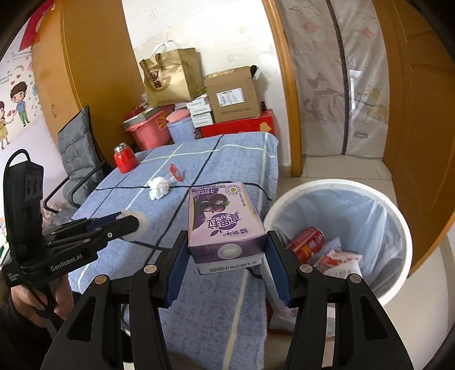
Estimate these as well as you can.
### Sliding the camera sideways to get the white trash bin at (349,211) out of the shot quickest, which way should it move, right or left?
Left.

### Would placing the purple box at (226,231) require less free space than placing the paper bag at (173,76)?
Yes.

